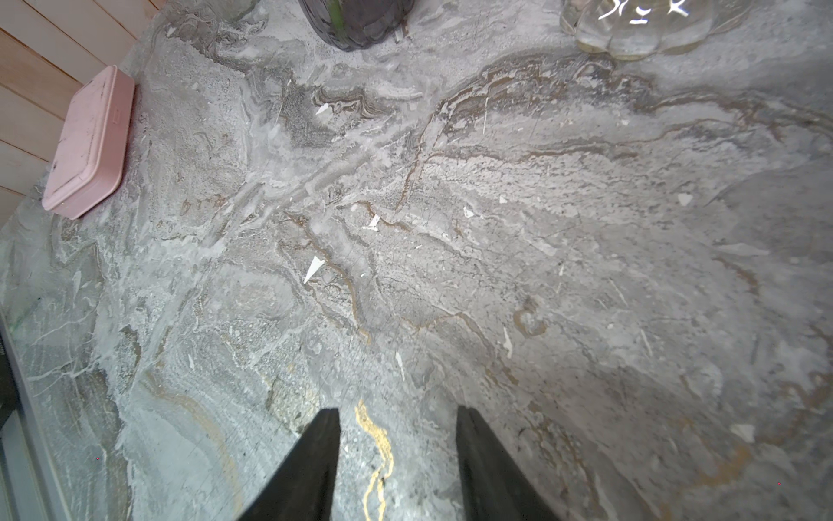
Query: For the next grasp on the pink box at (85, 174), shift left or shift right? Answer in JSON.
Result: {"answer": "left"}
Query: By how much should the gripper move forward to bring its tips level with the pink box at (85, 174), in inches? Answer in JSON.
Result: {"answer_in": 10.1}
